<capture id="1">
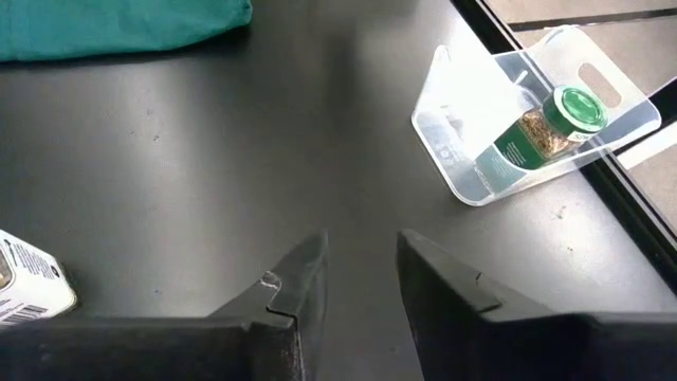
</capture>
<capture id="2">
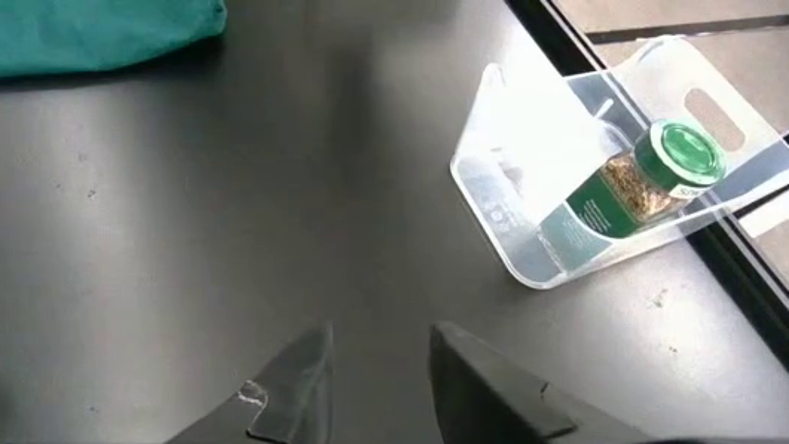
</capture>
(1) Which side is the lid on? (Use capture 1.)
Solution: Right
